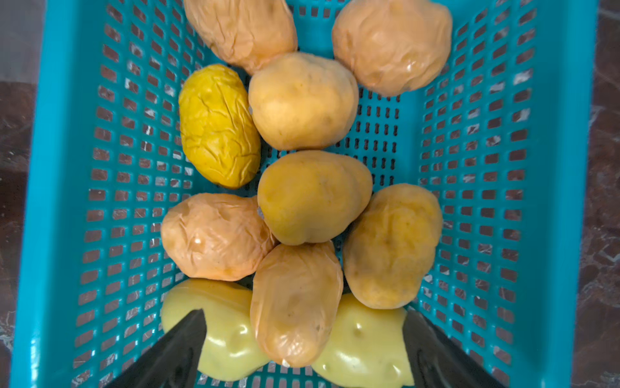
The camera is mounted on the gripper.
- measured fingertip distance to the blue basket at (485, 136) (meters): 0.153
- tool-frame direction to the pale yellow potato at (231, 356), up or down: down
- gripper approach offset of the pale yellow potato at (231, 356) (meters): 0.024
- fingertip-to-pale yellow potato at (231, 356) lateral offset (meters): left by 0.050
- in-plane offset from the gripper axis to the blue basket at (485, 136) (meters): right by 0.117 / up by 0.057
